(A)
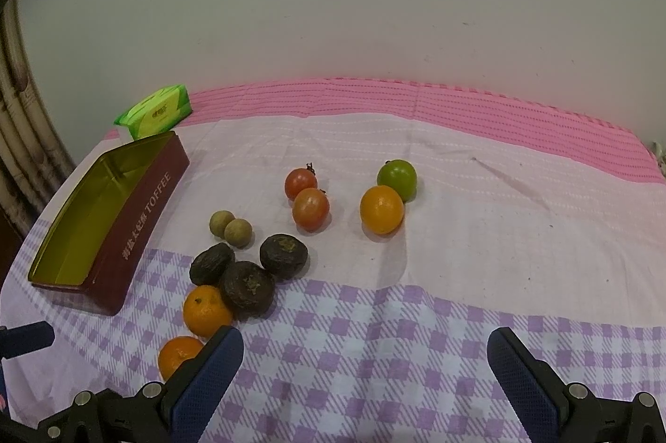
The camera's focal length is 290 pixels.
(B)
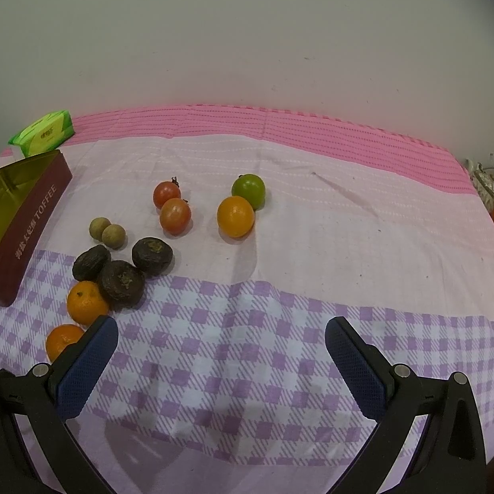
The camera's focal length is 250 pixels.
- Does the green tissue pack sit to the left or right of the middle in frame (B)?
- Left.
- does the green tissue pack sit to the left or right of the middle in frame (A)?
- Left.
